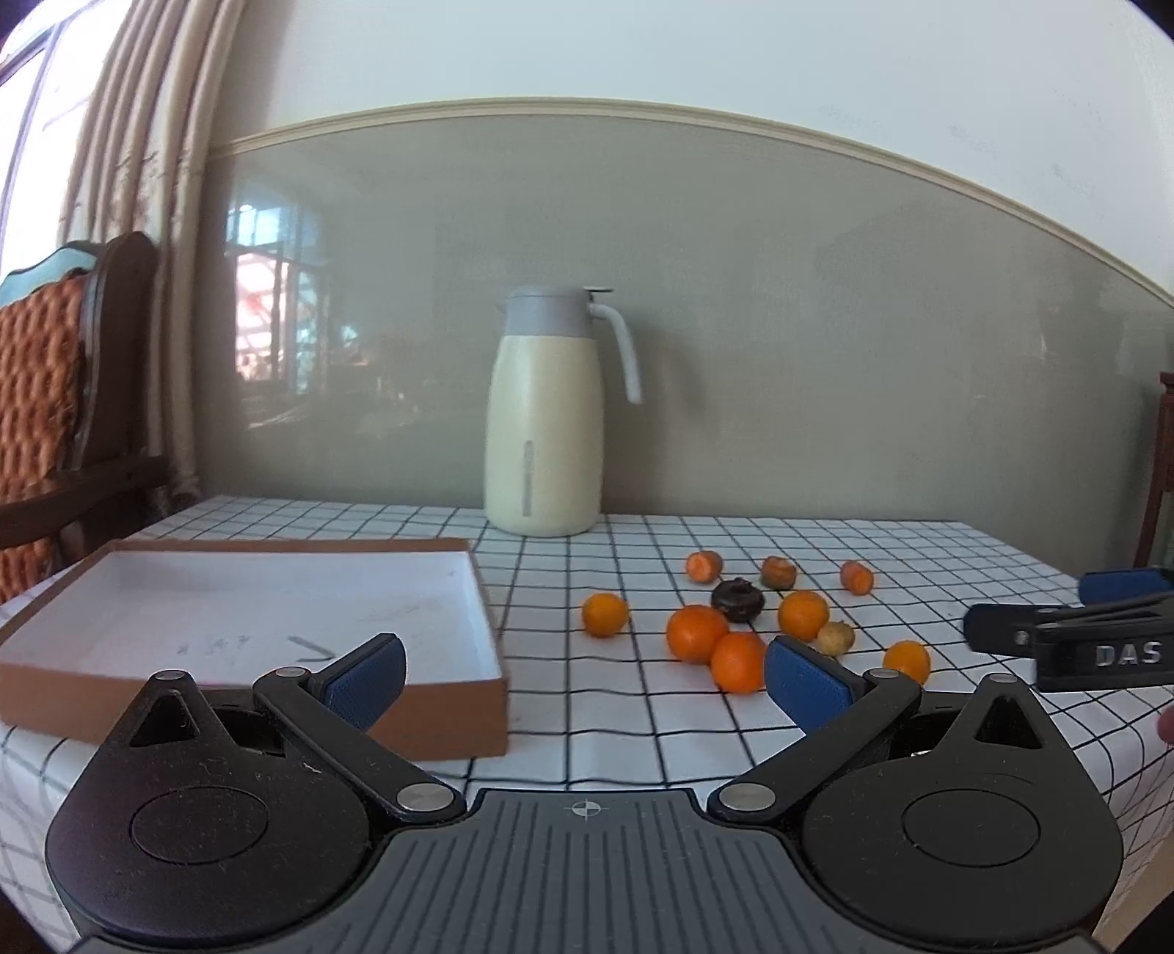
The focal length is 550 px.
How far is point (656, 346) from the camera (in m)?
0.69
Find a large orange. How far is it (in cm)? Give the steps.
Location: (695, 627)
Edges: (677, 657), (710, 607)
Apparent size = √((710 - 677)² + (657 - 607)²) = 60 px
Physical size ≈ 3.9 cm
Depth = focal length × physical size / apparent size = 550 × 3.9 / 60 = 35.8 cm
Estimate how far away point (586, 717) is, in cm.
29.1
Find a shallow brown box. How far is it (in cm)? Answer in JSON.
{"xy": [234, 610], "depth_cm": 35.8}
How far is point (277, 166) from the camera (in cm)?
60.8
